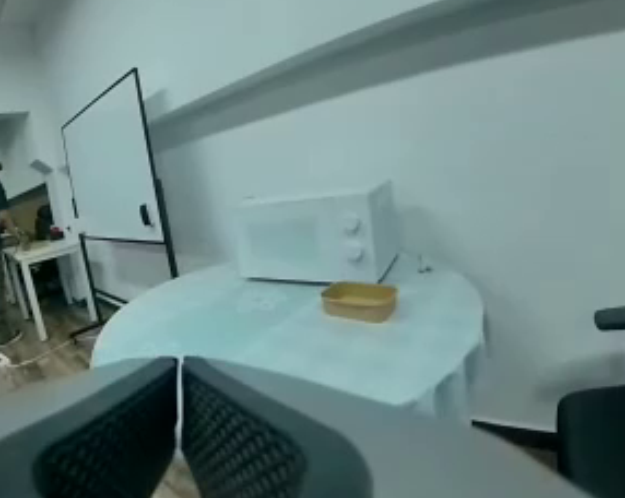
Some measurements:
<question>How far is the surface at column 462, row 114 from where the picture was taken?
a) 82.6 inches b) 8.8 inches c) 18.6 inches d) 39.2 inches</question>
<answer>d) 39.2 inches</answer>
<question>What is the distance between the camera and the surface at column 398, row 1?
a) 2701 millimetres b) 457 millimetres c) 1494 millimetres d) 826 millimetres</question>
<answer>d) 826 millimetres</answer>
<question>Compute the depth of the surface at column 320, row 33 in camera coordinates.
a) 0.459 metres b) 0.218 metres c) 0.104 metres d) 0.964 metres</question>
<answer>d) 0.964 metres</answer>
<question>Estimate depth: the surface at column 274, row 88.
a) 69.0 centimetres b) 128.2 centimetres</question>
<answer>b) 128.2 centimetres</answer>
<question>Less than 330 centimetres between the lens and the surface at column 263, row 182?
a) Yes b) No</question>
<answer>a) Yes</answer>
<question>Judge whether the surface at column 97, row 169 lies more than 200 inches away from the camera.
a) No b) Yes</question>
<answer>a) No</answer>
